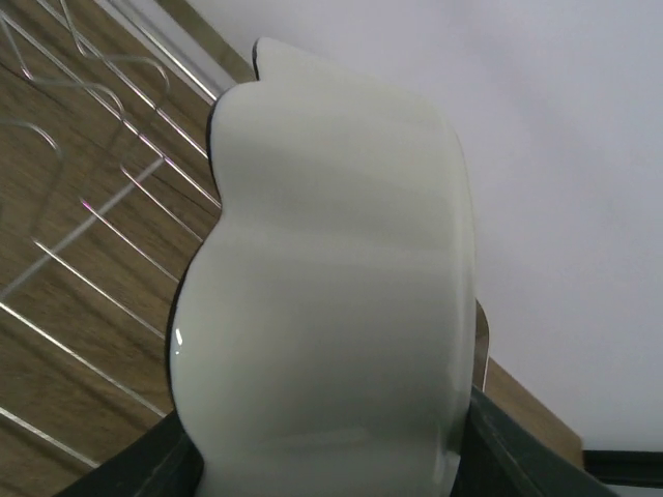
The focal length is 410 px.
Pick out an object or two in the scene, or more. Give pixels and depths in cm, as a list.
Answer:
- white scalloped bowl (332, 311): 6.5 cm

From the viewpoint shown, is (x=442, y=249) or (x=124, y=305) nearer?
(x=442, y=249)

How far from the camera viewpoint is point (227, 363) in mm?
63

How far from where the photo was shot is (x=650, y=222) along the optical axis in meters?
0.260

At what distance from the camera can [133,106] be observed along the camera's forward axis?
264 mm

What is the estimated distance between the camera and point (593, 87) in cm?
21.6

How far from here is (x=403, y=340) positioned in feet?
0.216

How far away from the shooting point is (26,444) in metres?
0.181

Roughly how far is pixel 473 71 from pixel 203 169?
18.6cm

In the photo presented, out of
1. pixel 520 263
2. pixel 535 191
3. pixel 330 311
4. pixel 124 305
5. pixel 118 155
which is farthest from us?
pixel 520 263

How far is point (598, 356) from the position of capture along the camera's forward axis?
375 millimetres

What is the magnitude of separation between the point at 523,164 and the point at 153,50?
26.4 centimetres

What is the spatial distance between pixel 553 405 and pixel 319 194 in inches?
20.11

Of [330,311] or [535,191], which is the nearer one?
[330,311]

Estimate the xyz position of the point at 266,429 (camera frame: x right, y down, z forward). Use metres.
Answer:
(-0.010, 0.028, 0.063)

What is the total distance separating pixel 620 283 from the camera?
0.304 m

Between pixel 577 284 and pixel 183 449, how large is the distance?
0.339 m

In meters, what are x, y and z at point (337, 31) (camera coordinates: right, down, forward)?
(0.005, -0.131, 0.242)
